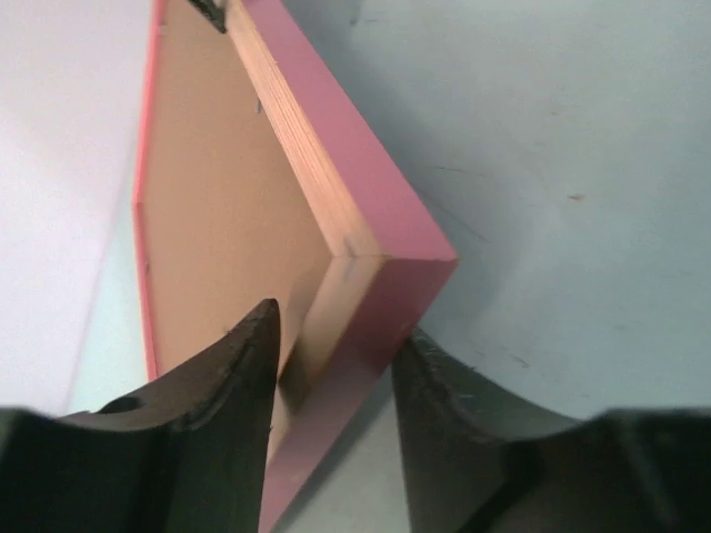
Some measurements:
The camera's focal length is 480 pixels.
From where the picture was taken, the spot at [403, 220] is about 11 cm away.
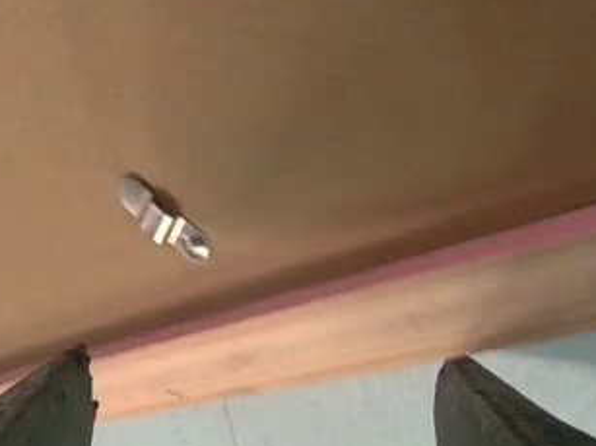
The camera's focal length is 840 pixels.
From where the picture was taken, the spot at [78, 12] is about 16 cm away.
